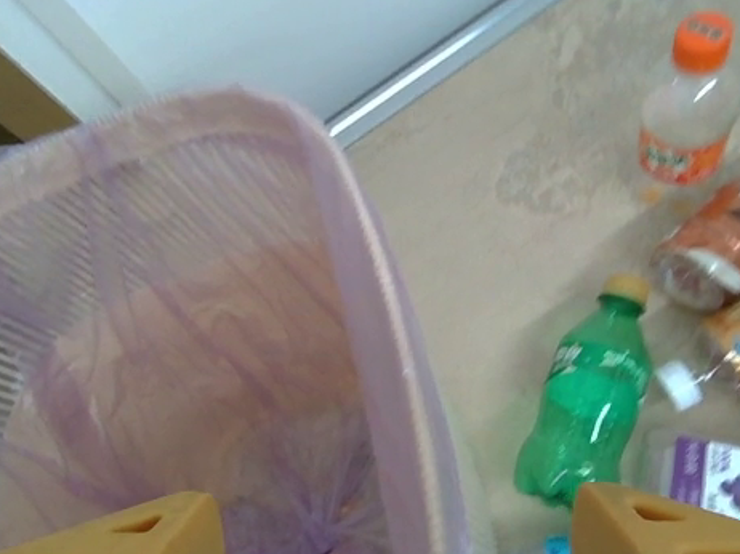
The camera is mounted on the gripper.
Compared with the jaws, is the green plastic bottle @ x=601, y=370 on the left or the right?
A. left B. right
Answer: B. right
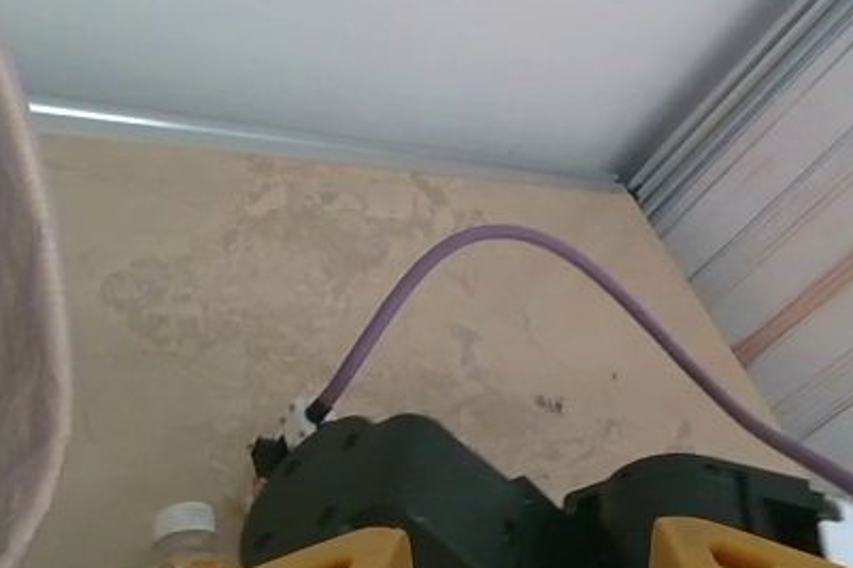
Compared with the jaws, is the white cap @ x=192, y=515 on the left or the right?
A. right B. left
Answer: B. left
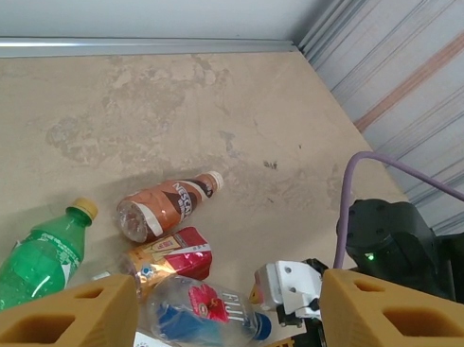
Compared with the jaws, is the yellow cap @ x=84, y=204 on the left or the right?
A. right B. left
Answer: B. left
